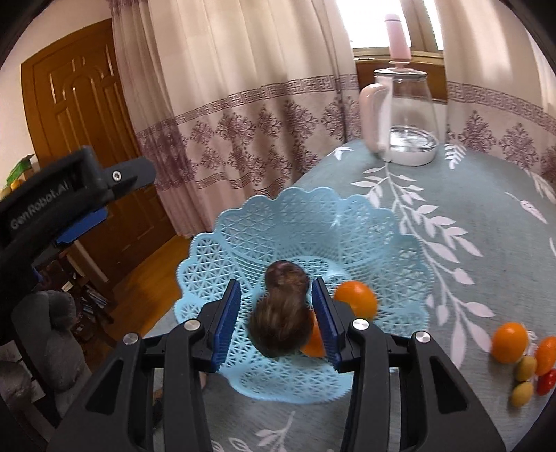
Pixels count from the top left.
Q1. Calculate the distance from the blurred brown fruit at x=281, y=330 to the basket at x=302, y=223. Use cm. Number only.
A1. 16.7

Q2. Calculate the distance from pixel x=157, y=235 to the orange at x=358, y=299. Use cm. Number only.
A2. 181.5

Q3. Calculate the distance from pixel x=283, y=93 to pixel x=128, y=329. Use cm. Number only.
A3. 155.2

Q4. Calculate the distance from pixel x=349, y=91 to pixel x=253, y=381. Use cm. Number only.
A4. 68.0

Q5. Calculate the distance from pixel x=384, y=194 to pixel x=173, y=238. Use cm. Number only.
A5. 174.7

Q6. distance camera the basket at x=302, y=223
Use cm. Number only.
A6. 24.9

